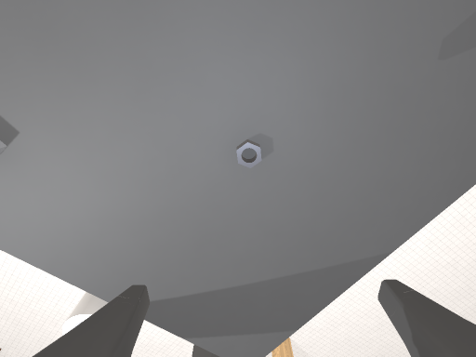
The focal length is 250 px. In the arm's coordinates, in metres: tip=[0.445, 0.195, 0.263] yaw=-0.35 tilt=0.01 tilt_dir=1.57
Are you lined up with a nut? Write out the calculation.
Nut: at (251, 160)
Spot straight below the gripper: (249, 166)
Error right in the picture ≈ 0.003 m
Error up in the picture ≈ 0.004 m
Picture right, in the arm's axes = (cos(yaw), sin(yaw)) = (cos(-0.35), sin(-0.35)) = (0.939, -0.343)
Picture up, in the arm's axes = (-sin(yaw), cos(yaw)) = (0.343, 0.939)
Move = error right × picture right + error up × picture up = 0.003 × (0.939, -0.343) + 0.004 × (0.343, 0.939) = (0.004, 0.003) m
Goal = tip + move = (0.445, 0.195) + (0.004, 0.003) = (0.449, 0.198) m
Distance to move = √(0.004² + 0.003²) = 0.005 m
Lined up (within 0.02 m)? 0.005 < 0.02, so yes
